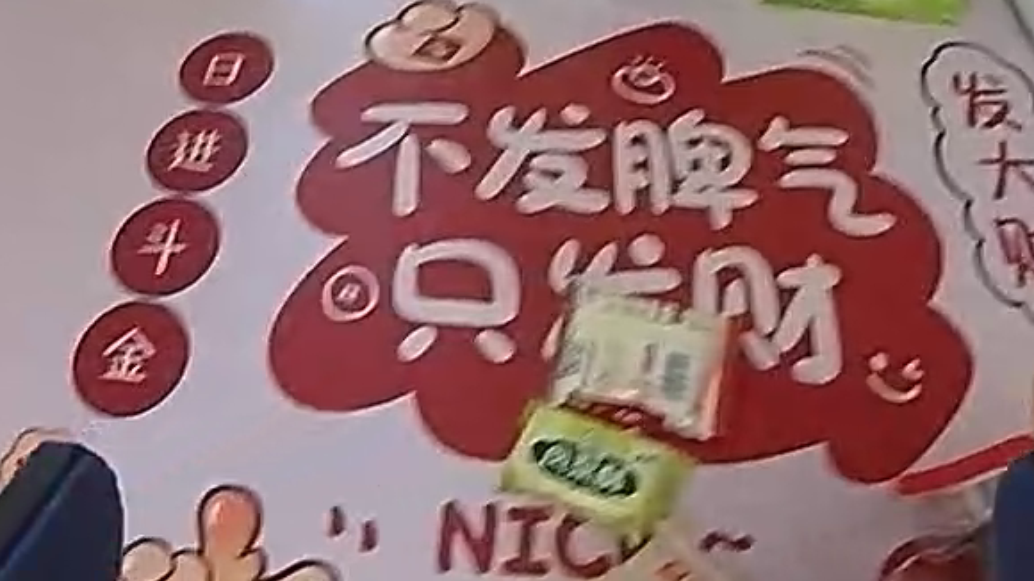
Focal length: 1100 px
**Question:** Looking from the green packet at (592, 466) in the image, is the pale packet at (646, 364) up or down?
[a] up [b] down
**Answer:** a

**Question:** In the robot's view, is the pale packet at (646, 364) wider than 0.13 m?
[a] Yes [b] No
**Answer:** b

